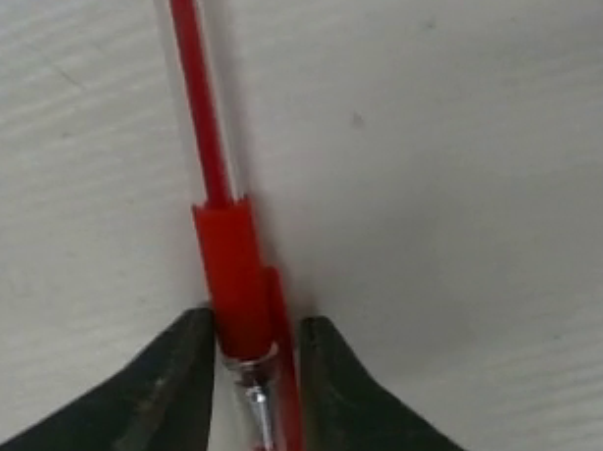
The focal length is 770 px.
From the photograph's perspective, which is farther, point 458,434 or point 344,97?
point 458,434

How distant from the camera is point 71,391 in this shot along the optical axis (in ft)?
0.508

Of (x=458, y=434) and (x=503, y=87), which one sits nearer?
(x=503, y=87)

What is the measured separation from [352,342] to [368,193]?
31 millimetres

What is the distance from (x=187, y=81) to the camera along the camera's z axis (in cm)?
13.1

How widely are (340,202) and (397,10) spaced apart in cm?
3.5

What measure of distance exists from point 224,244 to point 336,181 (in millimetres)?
23

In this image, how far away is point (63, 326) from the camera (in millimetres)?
150

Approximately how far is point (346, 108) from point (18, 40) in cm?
5.7

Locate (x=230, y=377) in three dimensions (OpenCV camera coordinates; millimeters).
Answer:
(-14, 30, 149)

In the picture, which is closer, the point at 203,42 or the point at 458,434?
the point at 203,42

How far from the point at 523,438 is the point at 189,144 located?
9.0 cm

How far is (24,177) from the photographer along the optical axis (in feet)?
0.455

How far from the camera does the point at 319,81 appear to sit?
132mm

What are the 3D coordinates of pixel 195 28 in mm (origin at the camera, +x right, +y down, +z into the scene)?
(-18, -33, 129)

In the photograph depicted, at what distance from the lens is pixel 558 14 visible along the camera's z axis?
0.419 ft

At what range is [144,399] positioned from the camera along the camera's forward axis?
0.317ft

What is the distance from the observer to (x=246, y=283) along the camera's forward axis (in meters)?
0.139

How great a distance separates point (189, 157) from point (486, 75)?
0.053 m

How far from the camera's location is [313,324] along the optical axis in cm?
13.4

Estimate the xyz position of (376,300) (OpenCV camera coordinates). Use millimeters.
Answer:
(14, 14, 147)
